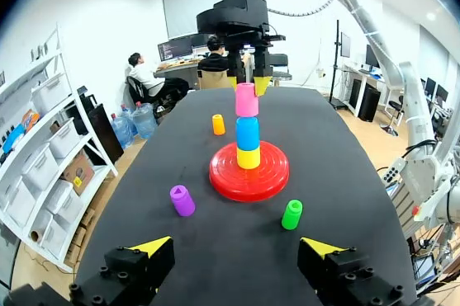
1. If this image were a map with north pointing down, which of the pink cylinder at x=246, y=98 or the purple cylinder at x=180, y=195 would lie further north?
The purple cylinder
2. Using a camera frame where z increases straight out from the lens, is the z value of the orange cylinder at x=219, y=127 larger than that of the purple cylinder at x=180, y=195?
Yes
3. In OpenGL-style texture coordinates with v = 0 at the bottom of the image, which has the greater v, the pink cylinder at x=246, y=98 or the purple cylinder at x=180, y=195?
The pink cylinder
